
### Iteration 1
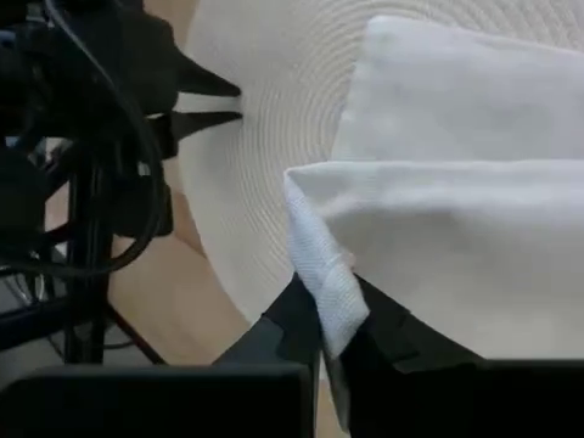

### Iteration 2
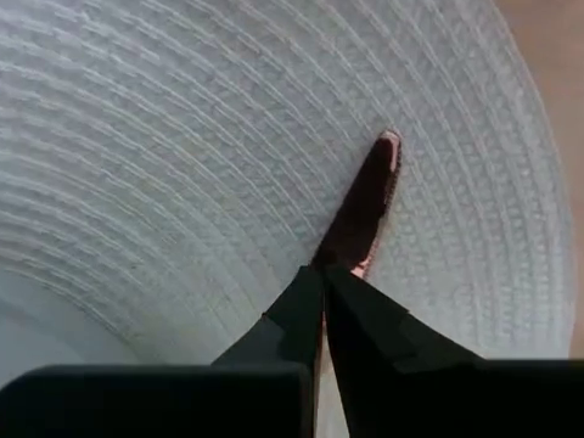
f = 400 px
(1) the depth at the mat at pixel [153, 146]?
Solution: 102 mm
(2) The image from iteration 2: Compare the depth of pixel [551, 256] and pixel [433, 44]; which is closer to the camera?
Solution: pixel [433, 44]
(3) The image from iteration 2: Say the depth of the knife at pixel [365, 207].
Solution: 108 mm
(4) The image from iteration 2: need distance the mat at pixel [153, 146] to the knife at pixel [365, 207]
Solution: 58 mm
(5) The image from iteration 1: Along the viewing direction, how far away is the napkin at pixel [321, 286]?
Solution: 86 mm
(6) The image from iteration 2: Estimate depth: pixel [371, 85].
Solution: 98 mm
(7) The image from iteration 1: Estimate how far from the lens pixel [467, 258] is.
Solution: 215 mm
